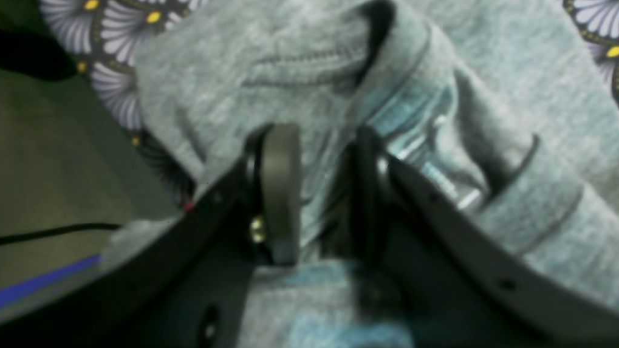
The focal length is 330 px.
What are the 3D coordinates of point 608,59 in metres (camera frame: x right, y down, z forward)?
(0.128, -0.049, 0.135)

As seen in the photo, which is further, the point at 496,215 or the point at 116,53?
the point at 116,53

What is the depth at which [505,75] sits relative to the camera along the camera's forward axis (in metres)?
0.108

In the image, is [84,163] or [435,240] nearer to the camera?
[435,240]

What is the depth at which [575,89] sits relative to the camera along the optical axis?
11.2 cm

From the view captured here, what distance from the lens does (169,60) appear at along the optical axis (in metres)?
0.121

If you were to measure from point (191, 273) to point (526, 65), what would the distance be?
120 mm

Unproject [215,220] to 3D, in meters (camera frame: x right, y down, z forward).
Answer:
(-0.021, 0.010, 0.075)

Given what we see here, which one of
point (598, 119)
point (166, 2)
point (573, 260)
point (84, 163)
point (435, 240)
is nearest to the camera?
point (435, 240)

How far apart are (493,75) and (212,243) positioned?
0.102 meters

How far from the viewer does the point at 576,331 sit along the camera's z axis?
0.044 meters

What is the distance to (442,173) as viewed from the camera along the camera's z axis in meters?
0.097

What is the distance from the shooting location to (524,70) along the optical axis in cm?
10.9

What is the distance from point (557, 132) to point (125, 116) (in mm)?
175

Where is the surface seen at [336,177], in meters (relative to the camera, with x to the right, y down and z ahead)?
(0.009, 0.001, 0.102)

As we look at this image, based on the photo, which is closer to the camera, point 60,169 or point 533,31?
point 533,31

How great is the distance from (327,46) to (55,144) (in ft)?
3.430

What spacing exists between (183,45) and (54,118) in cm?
100.6

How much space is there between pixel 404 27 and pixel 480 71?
3.8 cm

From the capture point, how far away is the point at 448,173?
9.7 centimetres

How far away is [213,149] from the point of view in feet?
0.397

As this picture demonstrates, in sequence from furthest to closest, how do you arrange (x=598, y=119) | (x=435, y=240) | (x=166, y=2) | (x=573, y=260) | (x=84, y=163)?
(x=84, y=163)
(x=166, y=2)
(x=598, y=119)
(x=573, y=260)
(x=435, y=240)

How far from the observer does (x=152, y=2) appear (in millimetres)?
147
